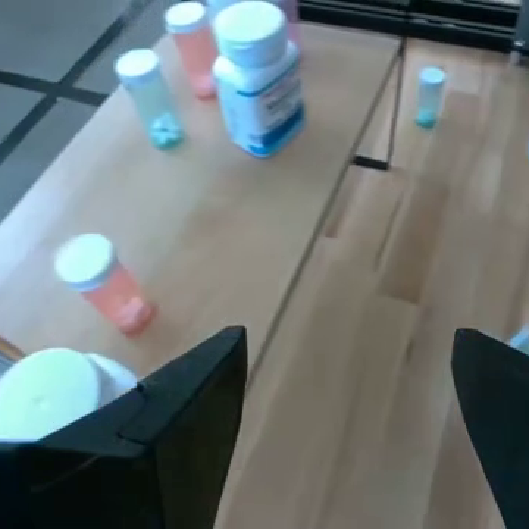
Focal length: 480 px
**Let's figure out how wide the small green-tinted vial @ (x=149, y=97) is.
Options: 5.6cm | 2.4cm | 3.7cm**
2.4cm

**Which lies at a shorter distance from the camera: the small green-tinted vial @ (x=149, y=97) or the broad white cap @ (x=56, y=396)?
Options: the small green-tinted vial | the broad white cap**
the broad white cap

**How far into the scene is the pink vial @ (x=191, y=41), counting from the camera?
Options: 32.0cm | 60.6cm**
32.0cm

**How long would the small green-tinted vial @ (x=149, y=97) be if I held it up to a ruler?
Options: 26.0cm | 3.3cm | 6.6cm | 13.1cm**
6.6cm

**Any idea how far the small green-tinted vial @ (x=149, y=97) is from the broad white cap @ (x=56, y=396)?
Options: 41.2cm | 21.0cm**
21.0cm

